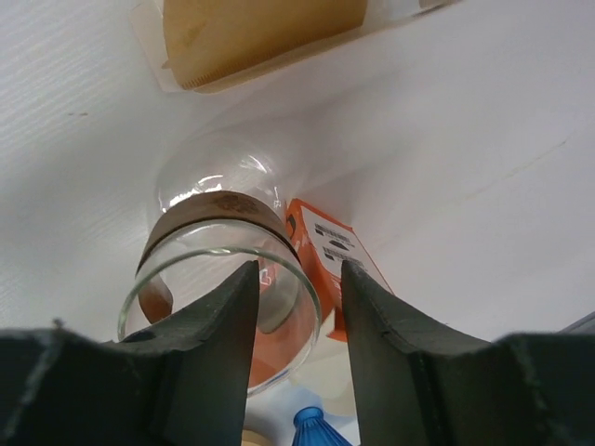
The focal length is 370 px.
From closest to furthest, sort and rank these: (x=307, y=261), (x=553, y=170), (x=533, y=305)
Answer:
(x=307, y=261) < (x=553, y=170) < (x=533, y=305)

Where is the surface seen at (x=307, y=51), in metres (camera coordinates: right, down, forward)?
(0.003, -0.106, 0.219)

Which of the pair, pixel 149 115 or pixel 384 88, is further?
pixel 384 88

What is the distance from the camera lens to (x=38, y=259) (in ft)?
0.79

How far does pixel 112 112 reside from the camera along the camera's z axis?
0.704 ft

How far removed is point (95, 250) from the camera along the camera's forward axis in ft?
0.81

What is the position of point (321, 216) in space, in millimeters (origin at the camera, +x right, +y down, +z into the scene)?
(14, -7, 261)

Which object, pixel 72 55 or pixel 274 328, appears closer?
pixel 274 328

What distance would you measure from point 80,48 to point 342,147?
0.17 metres

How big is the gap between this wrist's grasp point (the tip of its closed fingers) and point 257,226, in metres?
0.02

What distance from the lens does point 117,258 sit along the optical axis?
0.25m

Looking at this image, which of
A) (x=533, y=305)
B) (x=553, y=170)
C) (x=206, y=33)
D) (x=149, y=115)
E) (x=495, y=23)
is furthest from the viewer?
(x=533, y=305)

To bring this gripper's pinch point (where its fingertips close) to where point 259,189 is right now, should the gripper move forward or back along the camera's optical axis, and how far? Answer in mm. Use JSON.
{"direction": "forward", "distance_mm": 106}

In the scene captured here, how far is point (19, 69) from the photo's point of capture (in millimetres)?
196

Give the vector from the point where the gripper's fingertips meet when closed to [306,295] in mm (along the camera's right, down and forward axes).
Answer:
(3, 13, 3)

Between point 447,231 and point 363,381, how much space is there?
0.24 metres

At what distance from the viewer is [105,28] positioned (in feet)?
0.64

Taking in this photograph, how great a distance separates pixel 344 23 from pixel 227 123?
0.09 meters

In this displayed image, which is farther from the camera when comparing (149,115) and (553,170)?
(553,170)

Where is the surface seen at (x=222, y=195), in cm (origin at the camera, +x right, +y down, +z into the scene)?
(-3.5, -1.4, 16.3)

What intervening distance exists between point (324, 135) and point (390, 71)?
0.197 ft

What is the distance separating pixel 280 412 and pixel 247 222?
0.911 feet

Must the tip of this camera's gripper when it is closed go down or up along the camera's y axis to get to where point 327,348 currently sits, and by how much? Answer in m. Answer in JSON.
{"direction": "down", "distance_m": 0.040}

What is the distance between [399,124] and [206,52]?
144mm

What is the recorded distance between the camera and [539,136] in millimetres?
286

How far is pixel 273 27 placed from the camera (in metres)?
0.16

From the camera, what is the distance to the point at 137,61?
0.21 metres
